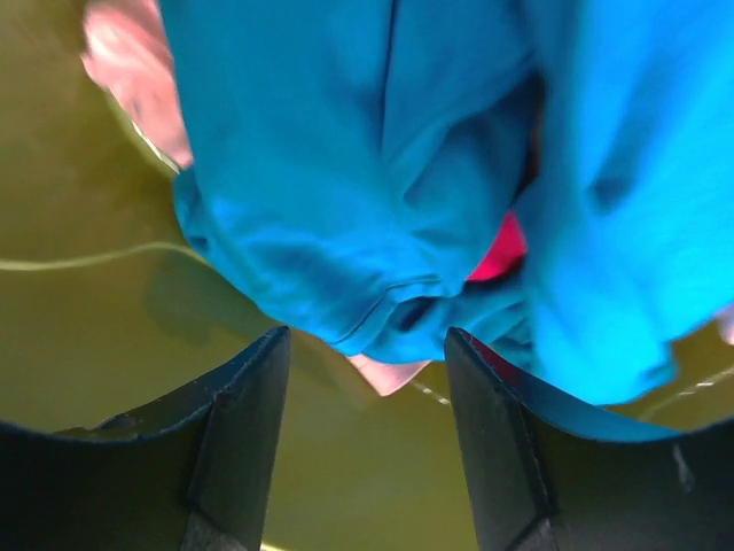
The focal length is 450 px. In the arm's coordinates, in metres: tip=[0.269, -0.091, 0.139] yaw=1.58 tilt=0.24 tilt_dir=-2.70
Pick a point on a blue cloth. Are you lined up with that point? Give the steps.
Blue cloth: pixel (358, 129)
Going straight down, the gripper lands at: (374, 284)
Gap right in the picture ≈ -0.004 m
Gap up in the picture ≈ 0.061 m
Picture right, in the arm's axes = (cos(yaw), sin(yaw)) = (cos(1.58), sin(1.58)) = (-0.009, 1.000)
Picture up, in the arm's axes = (-sin(yaw), cos(yaw)) = (-1.000, -0.009)
Move = gap right · picture right + gap up · picture up = -0.004 · (-0.009, 1.000) + 0.061 · (-1.000, -0.009) = (-0.061, -0.005) m
New position = tip + move = (0.269, -0.091) + (-0.061, -0.005) = (0.208, -0.096) m
Distance to move = √((-0.061)² + (-0.005)²) = 0.061 m
Lined up (within 0.02 m)? 0.061 ≥ 0.02, so no
